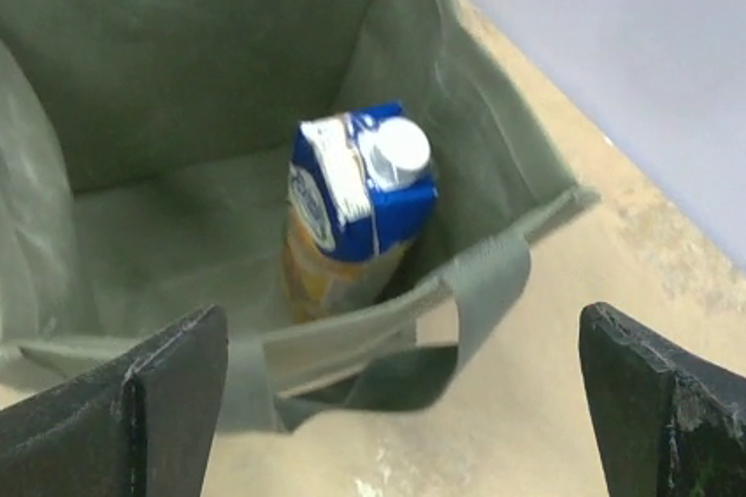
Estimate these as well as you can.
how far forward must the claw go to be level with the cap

about 17.5 cm

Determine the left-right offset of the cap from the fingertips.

0.3 cm left

